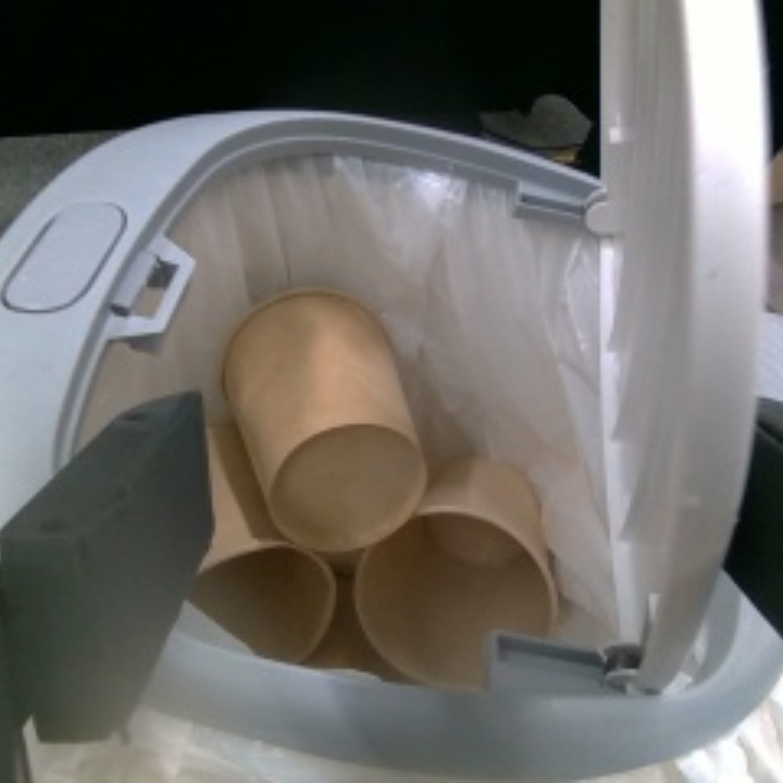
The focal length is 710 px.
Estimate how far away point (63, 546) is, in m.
0.066
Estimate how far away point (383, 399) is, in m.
0.237
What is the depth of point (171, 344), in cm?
25.4
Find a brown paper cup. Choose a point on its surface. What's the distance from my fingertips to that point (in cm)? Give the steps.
Where the fingertips would meet: at (449, 432), depth: about 11.2 cm
Brown paper cup: at (311, 376), depth: about 24.1 cm
Ahead = object depth - fingertip depth = 24.1 - 11.2 = 12.9 cm
Right of the fingertips: about -3.7 cm
Down from the fingertips: about -1.1 cm
Total distance = sqrt(ahead^2 + right^2 + down^2) = sqrt(12.9^2 + (-3.7)^2 + (-1.1)^2) = 13.5 cm
